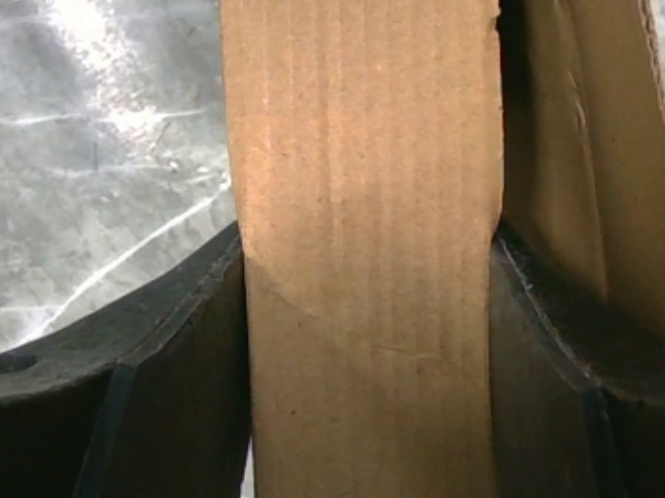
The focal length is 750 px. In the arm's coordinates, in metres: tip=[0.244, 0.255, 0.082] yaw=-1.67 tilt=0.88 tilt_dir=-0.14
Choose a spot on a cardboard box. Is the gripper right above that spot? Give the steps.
Cardboard box: pixel (362, 57)
Spot straight below the gripper: (373, 232)
Error right in the image ≈ -0.001 m
Error up in the image ≈ 0.032 m
Image right, in the arm's axes = (cos(yaw), sin(yaw)) = (cos(-1.67), sin(-1.67)) = (-0.099, -0.995)
Image up, in the arm's axes = (-sin(yaw), cos(yaw)) = (0.995, -0.099)
Move = error right × image right + error up × image up = -0.001 × (-0.099, -0.995) + 0.032 × (0.995, -0.099) = (0.032, -0.002) m
New position = tip + move = (0.244, 0.255) + (0.032, -0.002) = (0.276, 0.253) m
Distance to move = √(0.032² + (-0.002)²) = 0.032 m
Lined up (within 0.02 m)? 0.032 ≥ 0.02, so no
